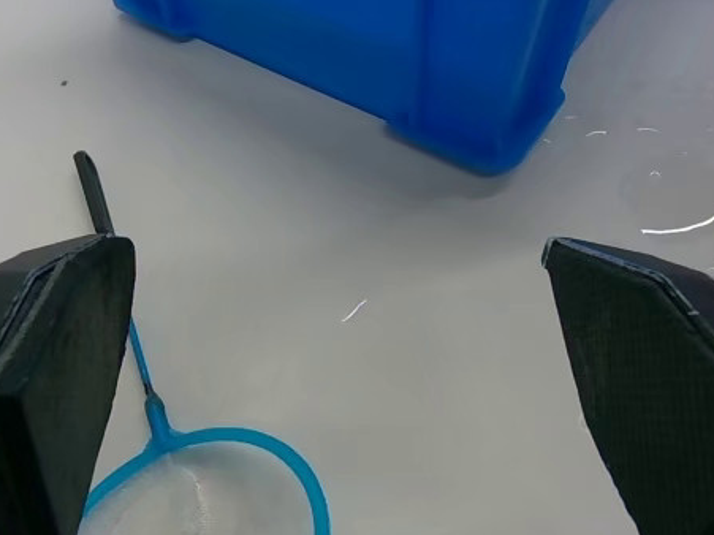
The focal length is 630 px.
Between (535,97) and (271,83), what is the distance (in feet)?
0.370

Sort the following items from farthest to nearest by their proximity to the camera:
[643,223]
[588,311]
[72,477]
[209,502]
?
[643,223] → [209,502] → [588,311] → [72,477]

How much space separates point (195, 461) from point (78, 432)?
0.097 metres

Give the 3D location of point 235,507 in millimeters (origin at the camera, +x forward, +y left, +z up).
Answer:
(156, 32, -62)

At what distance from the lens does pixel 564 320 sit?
9.6cm

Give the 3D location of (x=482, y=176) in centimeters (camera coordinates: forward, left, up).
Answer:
(22.1, -4.3, 3.2)

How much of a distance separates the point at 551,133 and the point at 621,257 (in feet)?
0.514

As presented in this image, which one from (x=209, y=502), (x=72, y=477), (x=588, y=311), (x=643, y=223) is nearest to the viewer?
(x=72, y=477)

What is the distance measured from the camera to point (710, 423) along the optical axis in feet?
0.215

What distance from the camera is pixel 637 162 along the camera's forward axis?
0.732ft

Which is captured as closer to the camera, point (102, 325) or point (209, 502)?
point (102, 325)

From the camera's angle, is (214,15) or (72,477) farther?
(214,15)

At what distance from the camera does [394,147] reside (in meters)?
0.231

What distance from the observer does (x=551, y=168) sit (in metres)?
0.222

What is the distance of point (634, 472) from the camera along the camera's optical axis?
0.078 m

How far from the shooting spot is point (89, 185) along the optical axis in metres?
0.219

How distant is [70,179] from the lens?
23.2 centimetres

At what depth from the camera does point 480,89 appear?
198mm

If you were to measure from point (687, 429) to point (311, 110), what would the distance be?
20.6 cm

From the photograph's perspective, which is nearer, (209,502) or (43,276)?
(43,276)

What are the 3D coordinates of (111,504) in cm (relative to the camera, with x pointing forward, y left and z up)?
(15.6, 6.4, -6.2)

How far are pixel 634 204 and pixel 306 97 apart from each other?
0.425ft

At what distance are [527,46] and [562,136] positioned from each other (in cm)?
5.6
